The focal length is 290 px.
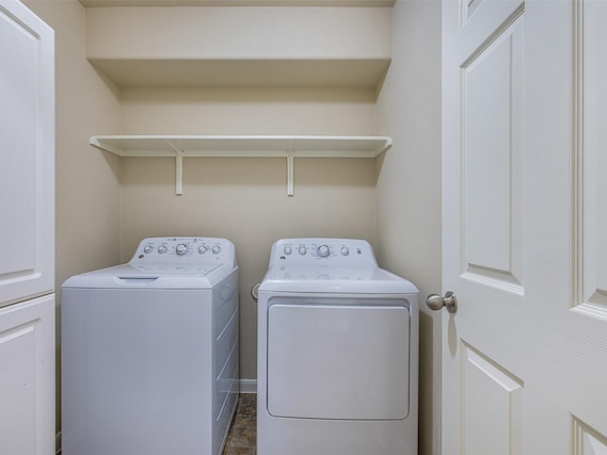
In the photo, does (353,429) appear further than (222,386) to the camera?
No

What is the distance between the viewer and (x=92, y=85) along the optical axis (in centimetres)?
171

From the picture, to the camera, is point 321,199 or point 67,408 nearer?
point 67,408

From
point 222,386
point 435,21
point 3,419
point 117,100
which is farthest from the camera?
point 117,100

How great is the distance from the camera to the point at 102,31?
1671 mm

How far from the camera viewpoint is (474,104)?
0.76 m

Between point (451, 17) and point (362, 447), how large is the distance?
162 cm

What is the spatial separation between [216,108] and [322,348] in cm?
174

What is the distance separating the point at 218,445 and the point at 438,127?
5.66 feet

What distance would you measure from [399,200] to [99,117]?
190 centimetres

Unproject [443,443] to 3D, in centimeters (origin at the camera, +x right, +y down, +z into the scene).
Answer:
(45, 69, 93)

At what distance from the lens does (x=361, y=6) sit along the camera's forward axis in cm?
172

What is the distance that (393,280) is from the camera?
1.27m

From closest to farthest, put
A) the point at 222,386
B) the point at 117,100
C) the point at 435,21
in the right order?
the point at 435,21, the point at 222,386, the point at 117,100

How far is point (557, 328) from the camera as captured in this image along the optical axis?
512 mm

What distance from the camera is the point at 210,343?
125cm

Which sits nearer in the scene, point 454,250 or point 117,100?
point 454,250

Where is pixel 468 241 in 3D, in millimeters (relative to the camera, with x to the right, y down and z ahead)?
(447, 38, 787)

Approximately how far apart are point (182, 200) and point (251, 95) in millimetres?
897

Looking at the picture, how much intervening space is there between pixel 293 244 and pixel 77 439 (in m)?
1.38

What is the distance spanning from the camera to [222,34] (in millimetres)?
1693

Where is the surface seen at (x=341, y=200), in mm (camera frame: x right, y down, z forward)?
(273, -191, 2065)

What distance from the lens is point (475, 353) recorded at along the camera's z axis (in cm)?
76
